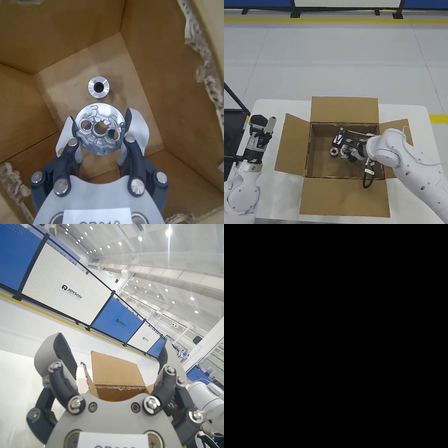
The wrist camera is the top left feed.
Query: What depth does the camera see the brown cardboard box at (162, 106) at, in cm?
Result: In this image, the depth of the brown cardboard box at (162, 106) is roughly 19.2 cm.
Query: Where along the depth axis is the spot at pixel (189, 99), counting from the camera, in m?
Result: Measured from the camera, the spot at pixel (189, 99) is 0.128 m away.
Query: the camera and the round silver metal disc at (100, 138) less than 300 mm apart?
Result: yes
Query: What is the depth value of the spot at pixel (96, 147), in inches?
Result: The estimated depth of the spot at pixel (96, 147) from the camera is 5.3 in.
